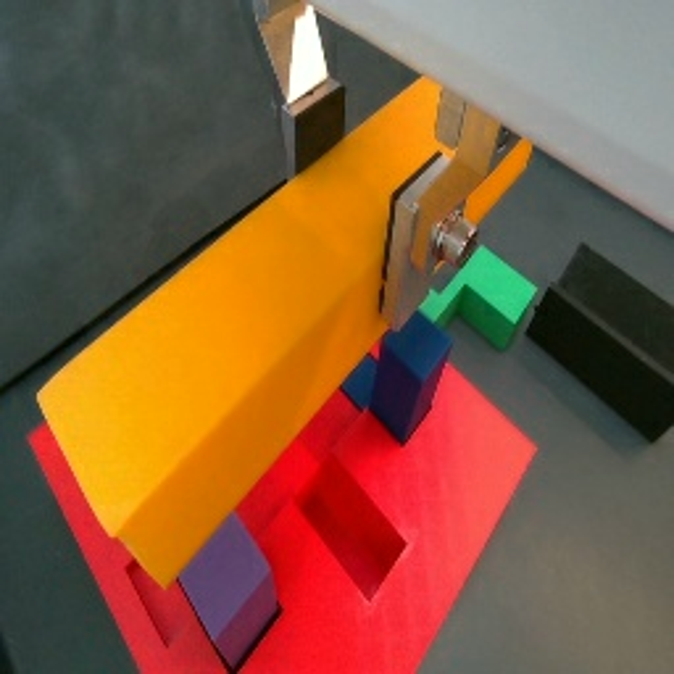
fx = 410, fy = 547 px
**Question:** How far does pixel x=46, y=427 lie from the point of view of this shot?
**Answer:** 255 millimetres

**Question:** Give me the depth of pixel x=438, y=483.
**Answer:** 254 millimetres

**Question:** How far is pixel x=459, y=580 from me, looking through this camera?
**Answer:** 227 millimetres

